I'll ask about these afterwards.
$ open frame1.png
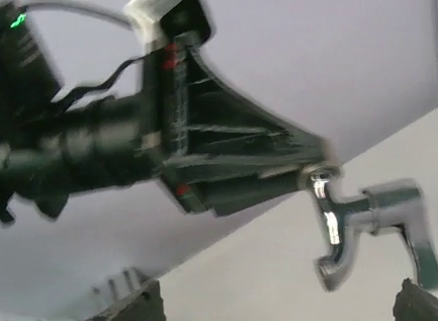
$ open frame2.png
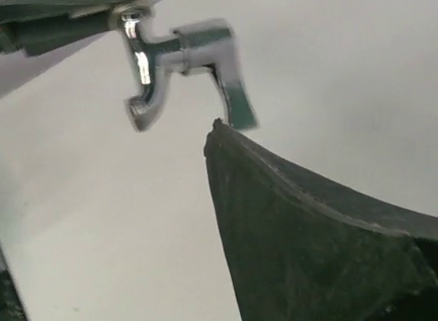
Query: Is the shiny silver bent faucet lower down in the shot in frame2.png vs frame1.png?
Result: no
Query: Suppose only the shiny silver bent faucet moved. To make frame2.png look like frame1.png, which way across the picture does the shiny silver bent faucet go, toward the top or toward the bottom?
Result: toward the bottom
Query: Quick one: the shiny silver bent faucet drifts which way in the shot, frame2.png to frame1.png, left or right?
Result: right
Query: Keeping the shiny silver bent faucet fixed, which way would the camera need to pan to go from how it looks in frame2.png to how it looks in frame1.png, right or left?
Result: left
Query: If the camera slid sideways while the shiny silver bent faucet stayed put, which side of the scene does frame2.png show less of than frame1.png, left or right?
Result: left
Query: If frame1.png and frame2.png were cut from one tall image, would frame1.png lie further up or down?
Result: up
